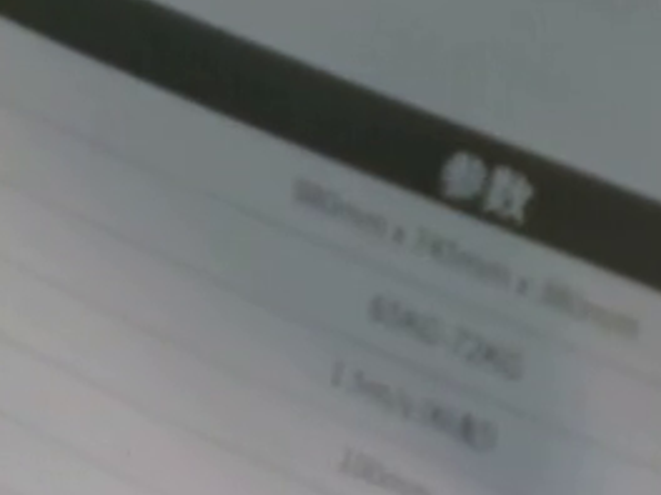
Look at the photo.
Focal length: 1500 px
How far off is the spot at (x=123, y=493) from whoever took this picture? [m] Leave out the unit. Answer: 0.180
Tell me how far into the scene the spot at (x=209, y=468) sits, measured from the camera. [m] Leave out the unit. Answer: 0.174
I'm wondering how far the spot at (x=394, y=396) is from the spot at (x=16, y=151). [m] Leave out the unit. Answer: 0.058
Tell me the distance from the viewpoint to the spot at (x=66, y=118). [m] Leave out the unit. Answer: 0.186
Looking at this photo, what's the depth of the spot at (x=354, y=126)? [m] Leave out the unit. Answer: 0.169
